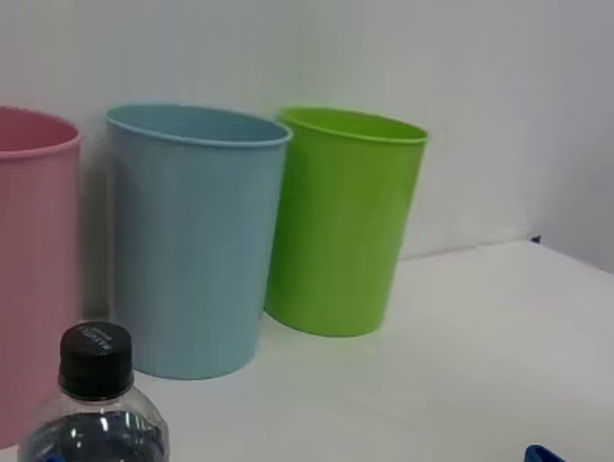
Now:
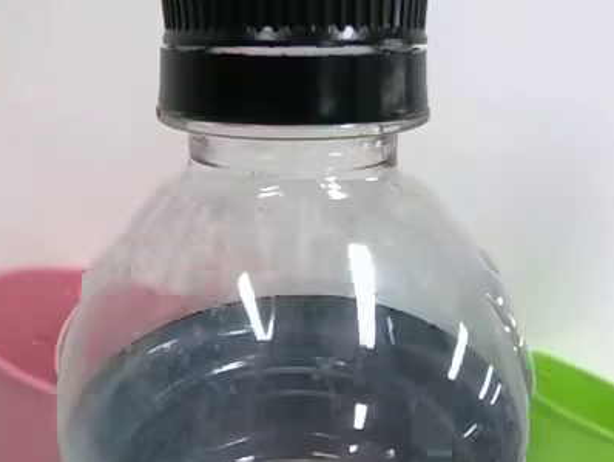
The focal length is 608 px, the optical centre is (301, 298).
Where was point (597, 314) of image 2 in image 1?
[363, 66]
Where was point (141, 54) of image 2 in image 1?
out of view
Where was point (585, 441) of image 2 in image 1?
[352, 151]
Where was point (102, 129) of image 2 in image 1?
out of view
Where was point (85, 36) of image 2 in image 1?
out of view
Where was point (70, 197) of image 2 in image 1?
out of view
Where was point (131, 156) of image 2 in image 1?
out of view
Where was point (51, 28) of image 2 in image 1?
out of view
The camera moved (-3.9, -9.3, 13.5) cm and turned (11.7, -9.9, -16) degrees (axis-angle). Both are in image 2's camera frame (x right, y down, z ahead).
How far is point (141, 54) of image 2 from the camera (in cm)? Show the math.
Match in image 1: out of view, so can't triangulate
Estimated depth ≈ 36.3 cm
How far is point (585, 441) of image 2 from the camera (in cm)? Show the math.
Match in image 1: (352, 151)
Lens distortion: small
Corrected for the turn = (352, 151) rotated by (-11.7, 9.9, 16) degrees = (479, 308)
Parallax in y = 308 − 441 = -133 px
Pixels from centre = 308 − 298 = 10 px
Depth = (focal length × move down − pixels from centre × move ahead) ÷ parallax = (608 × (-9.3) − 10 × 13.5) ÷ (-133) = (-5654.4 − 135) ÷ (-133) = -5789.4 ÷ (-133) = 43.5 cm
